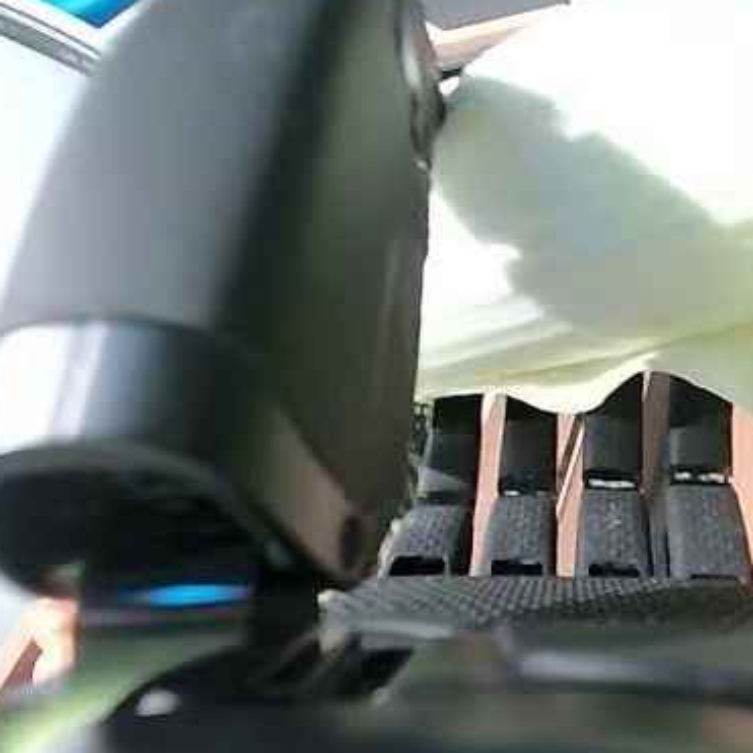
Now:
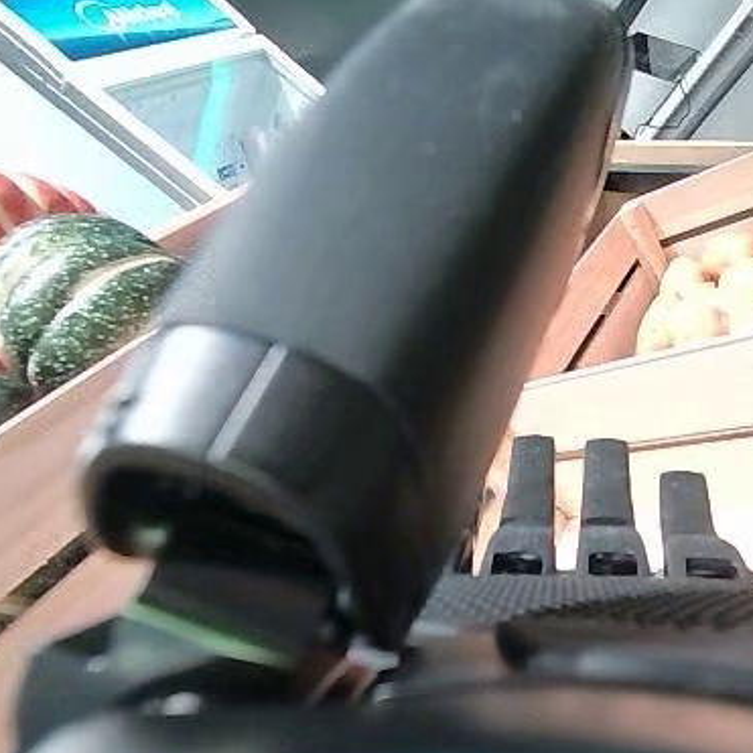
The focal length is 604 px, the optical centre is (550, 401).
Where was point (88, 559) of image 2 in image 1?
hidden
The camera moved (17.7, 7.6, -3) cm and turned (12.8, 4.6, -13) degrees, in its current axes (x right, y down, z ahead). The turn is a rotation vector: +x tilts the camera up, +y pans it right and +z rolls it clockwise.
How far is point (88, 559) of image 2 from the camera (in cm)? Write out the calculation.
Same point in image 1: hidden, so can't triangulate
Depth by eye ≈ 31.9 cm
